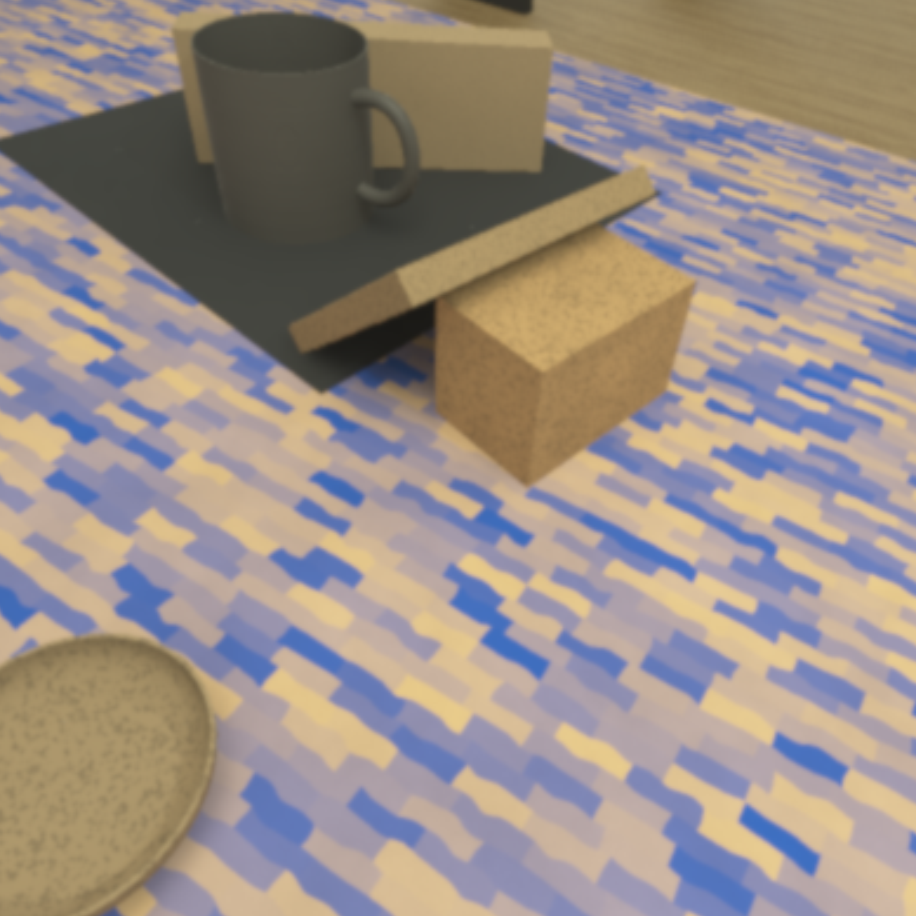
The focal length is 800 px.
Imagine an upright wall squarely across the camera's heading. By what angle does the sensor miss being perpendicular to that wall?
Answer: 43°
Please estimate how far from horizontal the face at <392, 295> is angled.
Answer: 89°
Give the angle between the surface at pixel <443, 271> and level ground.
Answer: 48°
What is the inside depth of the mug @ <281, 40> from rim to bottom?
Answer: 100 mm
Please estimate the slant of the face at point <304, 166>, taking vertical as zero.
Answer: 1°
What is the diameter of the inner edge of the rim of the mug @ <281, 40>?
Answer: 95 mm
